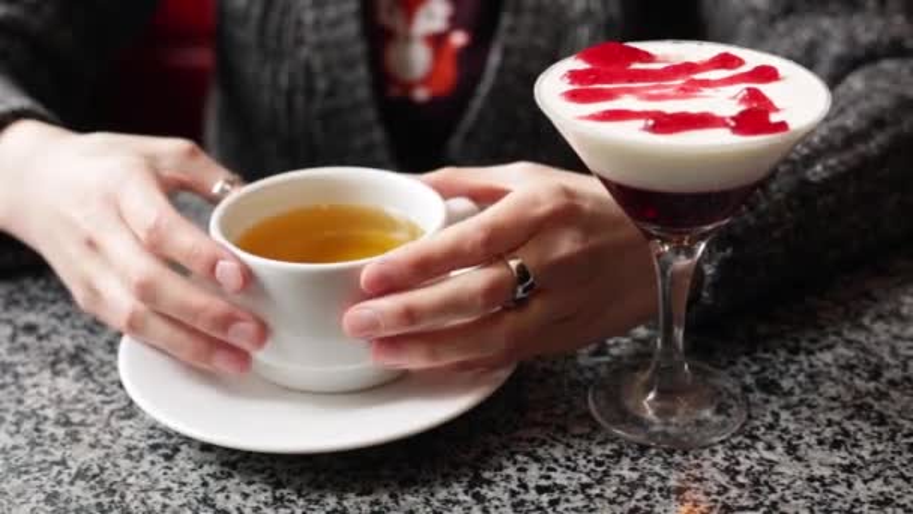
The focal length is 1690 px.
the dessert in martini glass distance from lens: 0.614 m.
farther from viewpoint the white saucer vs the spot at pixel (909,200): The spot at pixel (909,200).
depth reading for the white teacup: 0.627 m.
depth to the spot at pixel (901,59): 0.848 m.
